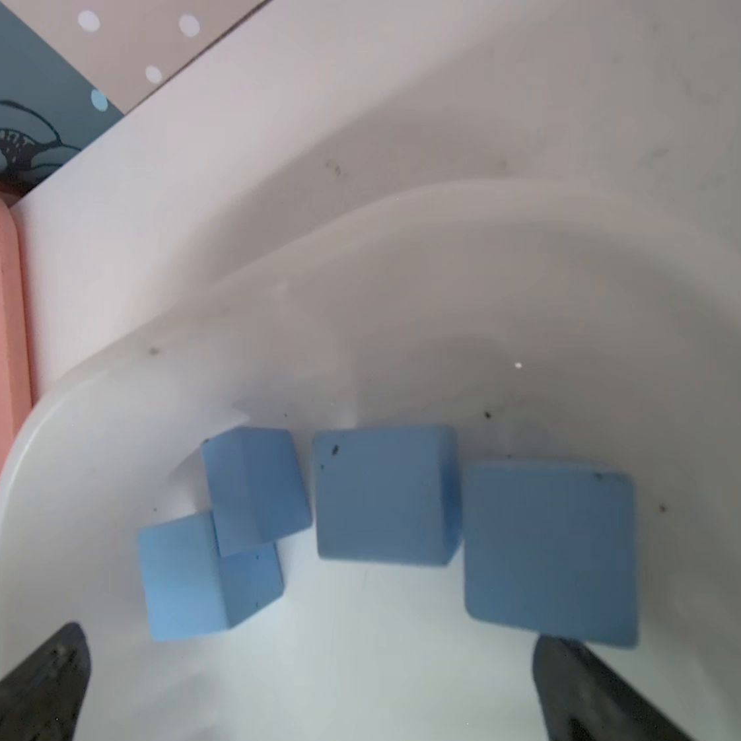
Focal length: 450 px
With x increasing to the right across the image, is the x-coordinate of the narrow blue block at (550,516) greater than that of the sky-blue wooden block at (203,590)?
yes
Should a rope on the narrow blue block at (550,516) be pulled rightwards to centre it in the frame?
no
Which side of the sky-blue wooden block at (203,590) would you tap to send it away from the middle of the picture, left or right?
right
